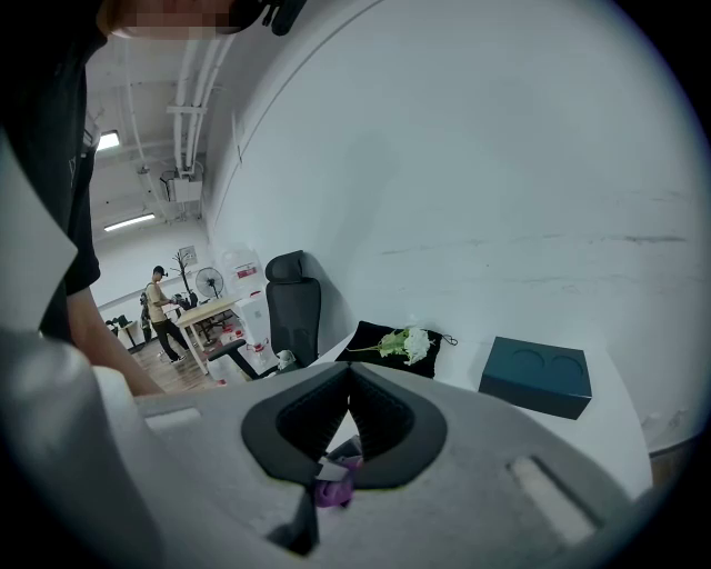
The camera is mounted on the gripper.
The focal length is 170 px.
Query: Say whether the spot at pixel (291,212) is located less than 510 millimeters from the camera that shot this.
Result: Nope.
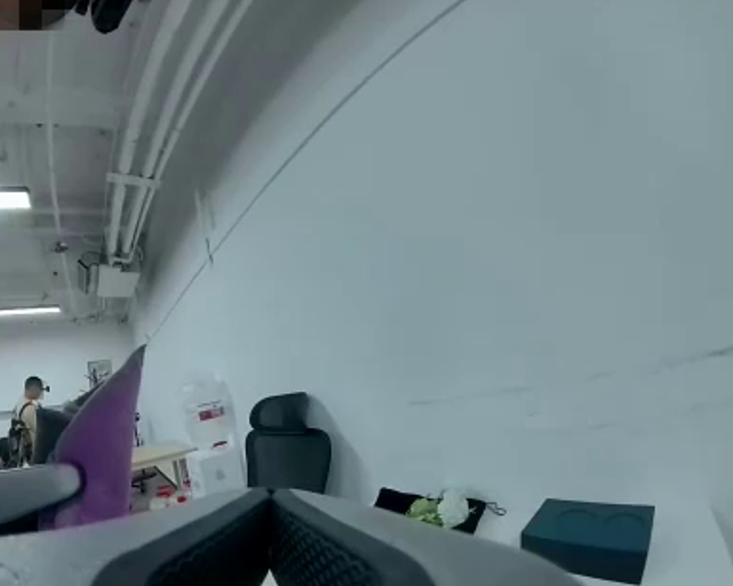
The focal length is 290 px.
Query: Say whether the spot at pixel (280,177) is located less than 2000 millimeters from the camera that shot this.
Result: Yep.
